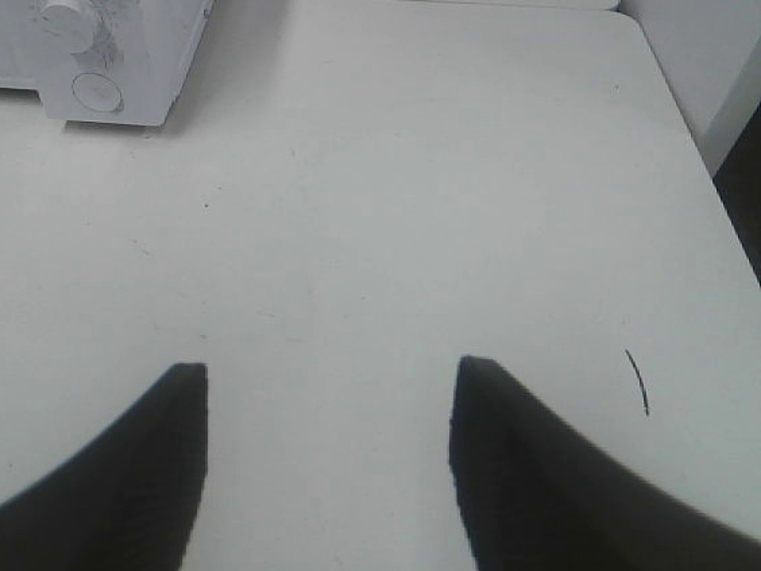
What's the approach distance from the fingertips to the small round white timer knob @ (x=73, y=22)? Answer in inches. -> About 14.4 inches along the axis.
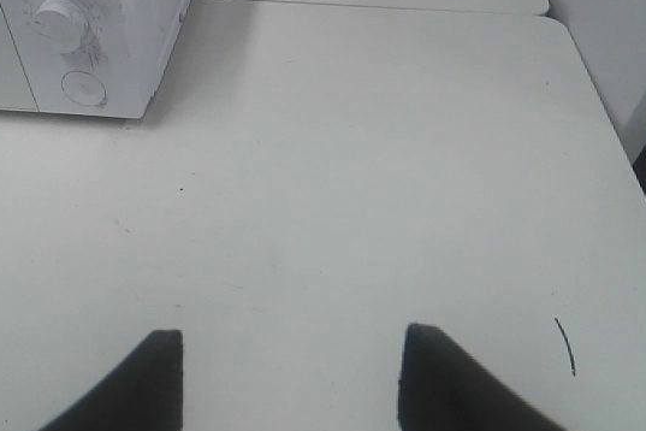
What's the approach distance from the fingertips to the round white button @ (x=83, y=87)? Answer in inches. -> About 16.1 inches along the axis.
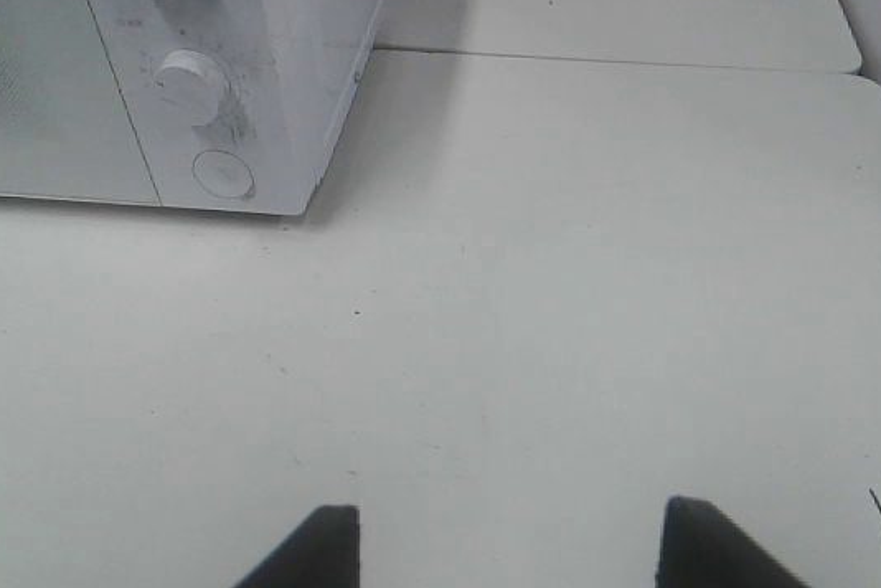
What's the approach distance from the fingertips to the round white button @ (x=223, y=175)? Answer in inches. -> About 16.2 inches along the axis.
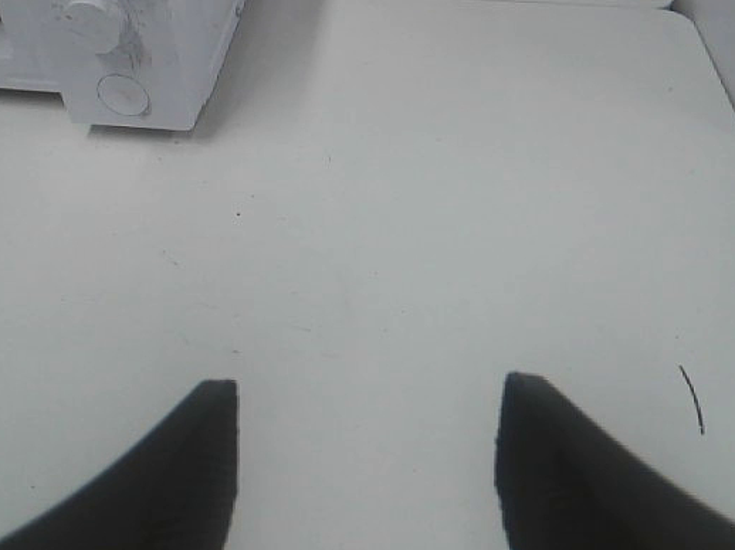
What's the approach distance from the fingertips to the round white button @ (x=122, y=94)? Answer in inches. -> About 16.2 inches along the axis.
